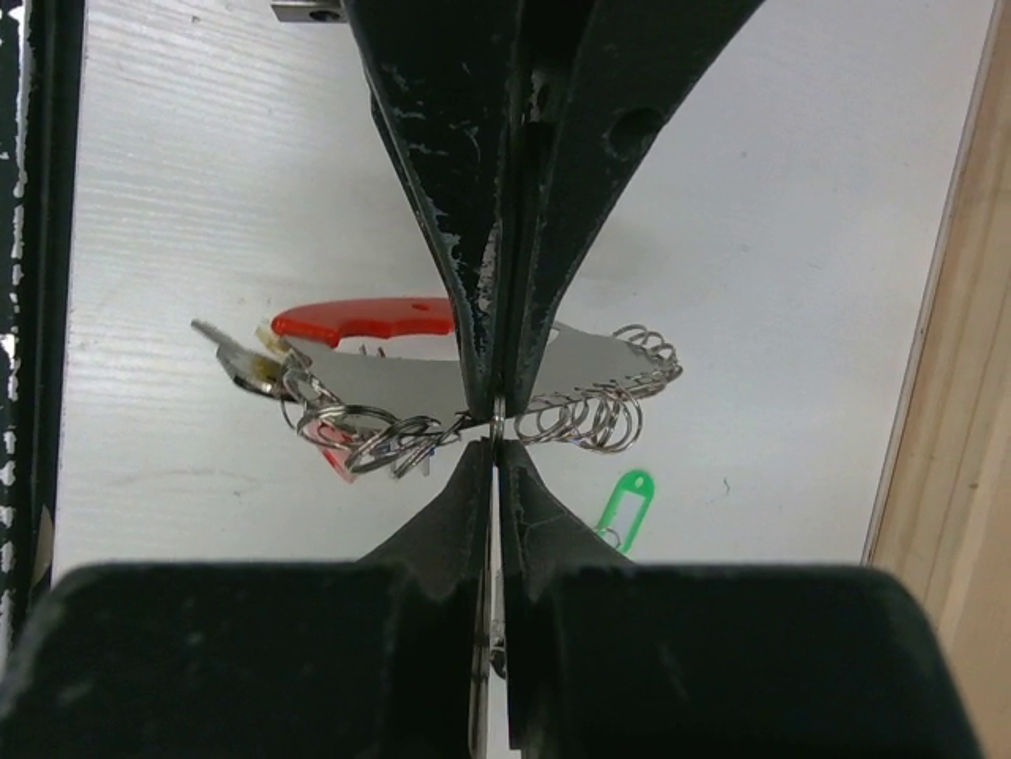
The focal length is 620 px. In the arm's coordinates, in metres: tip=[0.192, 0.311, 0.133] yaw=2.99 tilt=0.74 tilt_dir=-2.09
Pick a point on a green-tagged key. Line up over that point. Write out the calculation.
Green-tagged key: at (629, 498)
Spot straight below the gripper: (409, 363)
Offset right in the picture ~ 0.108 m
Offset up in the picture ~ -0.075 m
Picture right, in the arm's axes = (cos(yaw), sin(yaw)) = (cos(2.99), sin(2.99)) = (-0.989, 0.151)
Picture up, in the arm's axes = (-sin(yaw), cos(yaw)) = (-0.151, -0.989)
Move = offset right * picture right + offset up * picture up = 0.108 * (-0.989, 0.151) + (-0.075) * (-0.151, -0.989) = (-0.095, 0.090) m
Goal = tip + move = (0.192, 0.311) + (-0.095, 0.090) = (0.097, 0.401) m
Distance to move = sqrt((-0.095)**2 + 0.090**2) = 0.131 m
Lined up before moving (within 0.02 m)? 0.131 >= 0.02, so no
